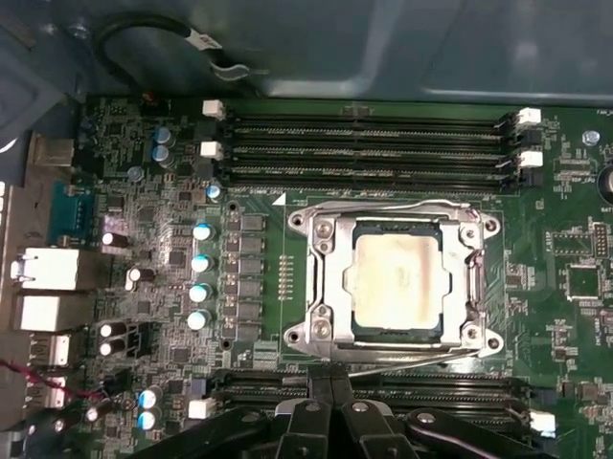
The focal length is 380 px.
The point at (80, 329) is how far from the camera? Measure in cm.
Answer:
The depth is 17.4 cm.
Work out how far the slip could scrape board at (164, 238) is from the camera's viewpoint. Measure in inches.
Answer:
I'd say 7.3 in.
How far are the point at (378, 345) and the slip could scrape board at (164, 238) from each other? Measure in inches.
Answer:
Around 4.5 in.
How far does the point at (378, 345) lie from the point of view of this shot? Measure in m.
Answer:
The depth is 0.173 m.
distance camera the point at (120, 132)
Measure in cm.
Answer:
Depth: 19.1 cm.
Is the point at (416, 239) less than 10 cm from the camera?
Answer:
no
